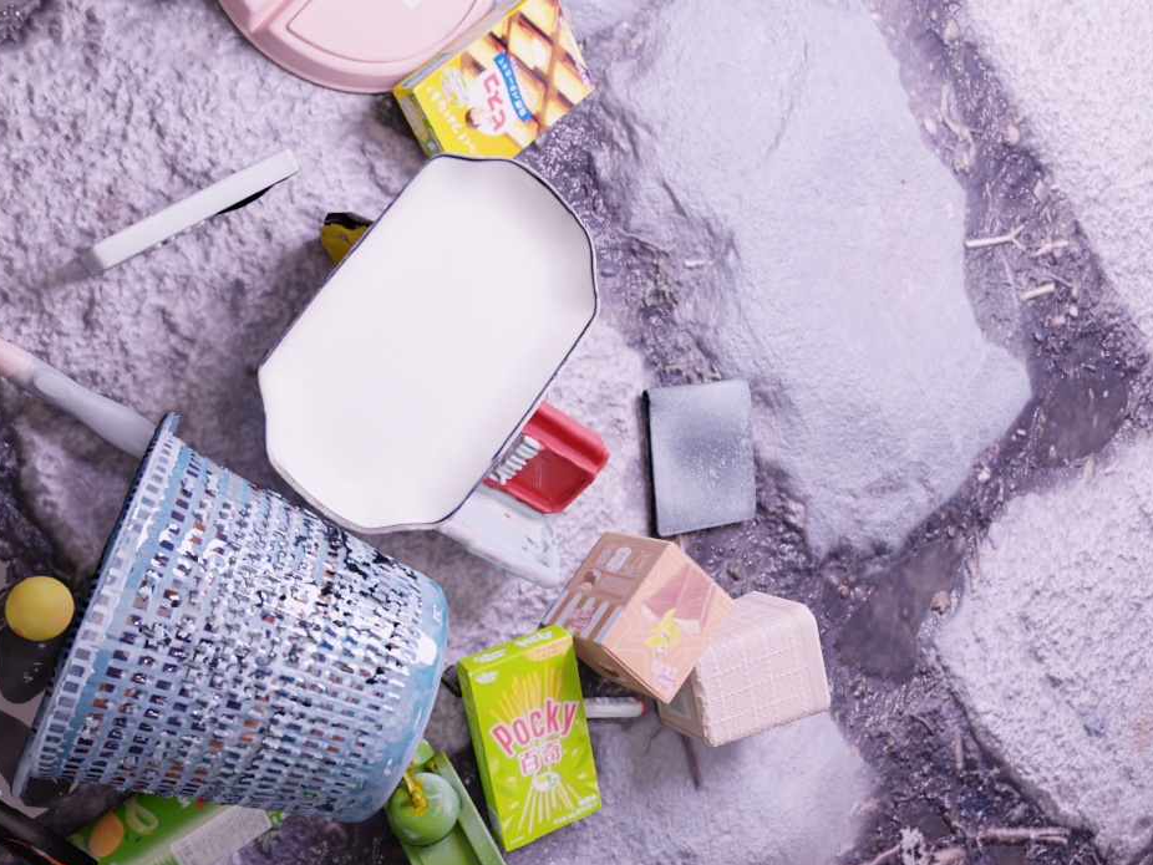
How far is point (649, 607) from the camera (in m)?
0.829
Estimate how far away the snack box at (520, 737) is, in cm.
85.5
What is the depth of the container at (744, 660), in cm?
91.1
